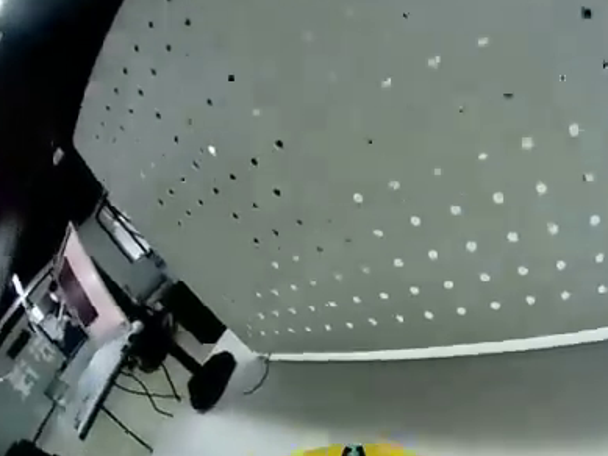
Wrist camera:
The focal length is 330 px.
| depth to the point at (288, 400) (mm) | 317 |
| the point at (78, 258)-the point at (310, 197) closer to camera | point at (310, 197) |
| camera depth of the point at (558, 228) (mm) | 140 |
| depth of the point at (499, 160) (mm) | 140 |
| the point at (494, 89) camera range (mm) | 123 |
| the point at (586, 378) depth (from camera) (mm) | 140 |
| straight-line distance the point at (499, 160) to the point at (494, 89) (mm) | 36 |
